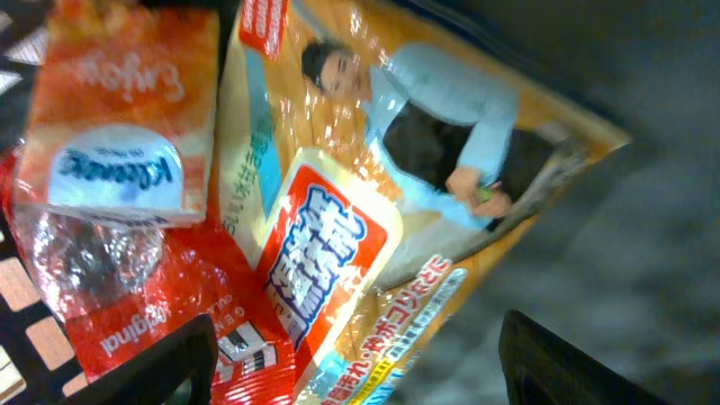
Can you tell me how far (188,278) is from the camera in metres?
0.133

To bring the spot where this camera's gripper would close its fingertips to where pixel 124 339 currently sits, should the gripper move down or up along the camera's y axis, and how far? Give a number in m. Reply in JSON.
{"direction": "down", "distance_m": 0.019}

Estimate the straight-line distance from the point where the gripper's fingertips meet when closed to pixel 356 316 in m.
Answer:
0.026

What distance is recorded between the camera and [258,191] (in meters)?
0.135

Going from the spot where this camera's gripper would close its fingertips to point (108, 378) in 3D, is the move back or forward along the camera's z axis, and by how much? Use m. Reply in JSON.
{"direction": "back", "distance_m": 0.032}

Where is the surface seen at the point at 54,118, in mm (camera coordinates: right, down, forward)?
(-92, -26, 109)

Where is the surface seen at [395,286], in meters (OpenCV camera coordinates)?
(0.011, 0.026, 0.116)

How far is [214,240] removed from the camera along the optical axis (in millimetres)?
138

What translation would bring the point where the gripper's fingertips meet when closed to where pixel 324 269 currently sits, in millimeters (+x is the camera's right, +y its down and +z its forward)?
(-11, -11, 29)

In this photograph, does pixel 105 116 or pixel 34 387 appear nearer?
pixel 105 116

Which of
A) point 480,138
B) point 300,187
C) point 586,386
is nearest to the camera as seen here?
point 586,386

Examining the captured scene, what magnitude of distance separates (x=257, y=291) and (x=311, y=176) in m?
0.051

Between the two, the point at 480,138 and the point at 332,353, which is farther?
the point at 332,353

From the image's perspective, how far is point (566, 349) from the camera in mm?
71

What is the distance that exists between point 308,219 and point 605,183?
106 mm

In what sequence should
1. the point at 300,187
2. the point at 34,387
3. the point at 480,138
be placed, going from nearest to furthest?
1. the point at 480,138
2. the point at 300,187
3. the point at 34,387

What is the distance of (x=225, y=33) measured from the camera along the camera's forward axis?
0.130 meters

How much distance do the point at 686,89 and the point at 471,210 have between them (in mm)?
84

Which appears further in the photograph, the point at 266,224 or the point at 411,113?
the point at 266,224

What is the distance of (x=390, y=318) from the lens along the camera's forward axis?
0.119 m

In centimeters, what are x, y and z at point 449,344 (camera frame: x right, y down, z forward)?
(3.9, 6.2, 16.1)

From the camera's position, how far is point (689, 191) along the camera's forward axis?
4.89 inches

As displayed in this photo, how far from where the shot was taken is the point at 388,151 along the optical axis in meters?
0.109

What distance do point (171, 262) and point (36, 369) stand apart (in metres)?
0.113

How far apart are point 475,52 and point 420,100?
2.2 centimetres

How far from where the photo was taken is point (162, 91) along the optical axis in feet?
0.385

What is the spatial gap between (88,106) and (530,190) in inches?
5.28
